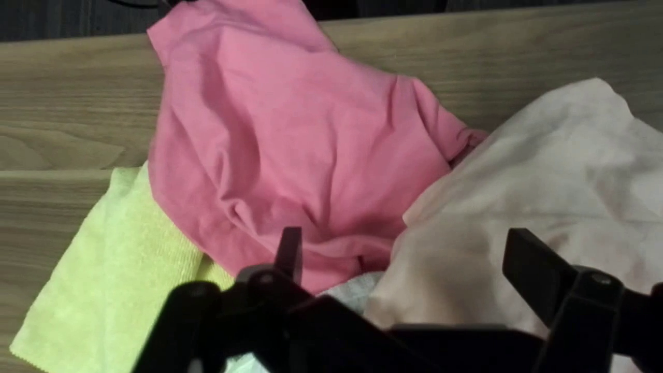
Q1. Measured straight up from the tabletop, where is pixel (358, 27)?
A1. Roughly 0.0cm

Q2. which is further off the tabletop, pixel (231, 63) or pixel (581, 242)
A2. Pixel (581, 242)

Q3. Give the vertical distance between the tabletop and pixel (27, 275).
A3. Roughly 0.0cm

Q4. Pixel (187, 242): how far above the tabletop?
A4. Roughly 3.7cm

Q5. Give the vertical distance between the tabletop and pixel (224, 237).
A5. Roughly 2.7cm

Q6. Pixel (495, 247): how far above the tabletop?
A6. Roughly 8.3cm

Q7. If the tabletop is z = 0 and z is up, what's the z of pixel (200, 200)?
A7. Roughly 4.3cm

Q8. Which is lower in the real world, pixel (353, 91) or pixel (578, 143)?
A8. Pixel (353, 91)

